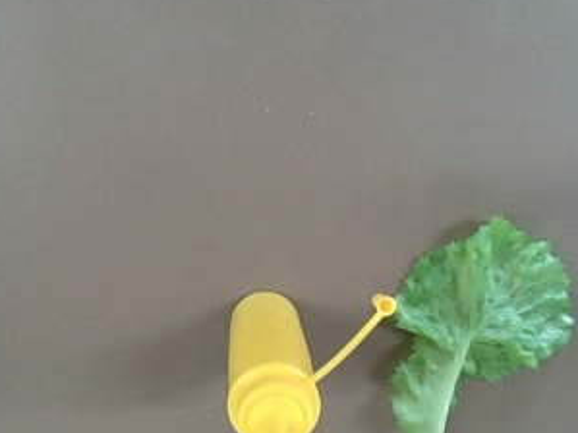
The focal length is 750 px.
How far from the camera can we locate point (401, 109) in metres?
0.500

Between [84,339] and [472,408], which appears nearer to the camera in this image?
[84,339]

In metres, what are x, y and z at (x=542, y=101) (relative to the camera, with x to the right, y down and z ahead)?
(0.165, -0.075, 0.507)

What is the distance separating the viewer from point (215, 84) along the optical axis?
1.595ft

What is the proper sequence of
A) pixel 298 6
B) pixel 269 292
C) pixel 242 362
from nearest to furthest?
pixel 242 362, pixel 298 6, pixel 269 292

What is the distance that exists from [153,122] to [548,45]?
0.260 metres

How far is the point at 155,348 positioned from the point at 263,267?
0.095 meters

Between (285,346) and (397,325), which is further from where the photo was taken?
(397,325)

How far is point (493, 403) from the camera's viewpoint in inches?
21.39

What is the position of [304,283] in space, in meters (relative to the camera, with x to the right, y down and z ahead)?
(0.010, 0.046, 0.516)

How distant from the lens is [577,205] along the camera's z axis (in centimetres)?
52.2

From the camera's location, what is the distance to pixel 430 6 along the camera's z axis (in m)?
0.489

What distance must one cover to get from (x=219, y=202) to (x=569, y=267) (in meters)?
0.245

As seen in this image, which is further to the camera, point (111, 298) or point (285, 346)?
point (111, 298)

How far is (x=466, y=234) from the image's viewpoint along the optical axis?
1.706 feet

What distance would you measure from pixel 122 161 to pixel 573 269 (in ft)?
1.037

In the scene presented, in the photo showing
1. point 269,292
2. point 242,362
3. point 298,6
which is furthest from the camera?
point 269,292

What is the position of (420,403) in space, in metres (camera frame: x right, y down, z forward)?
(0.087, 0.125, 0.503)

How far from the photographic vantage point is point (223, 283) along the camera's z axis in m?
0.510

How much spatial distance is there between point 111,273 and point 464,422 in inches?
10.77

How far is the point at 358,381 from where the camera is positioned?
20.95 inches

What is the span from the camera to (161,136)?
489 millimetres

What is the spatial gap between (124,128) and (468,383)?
29.9 centimetres
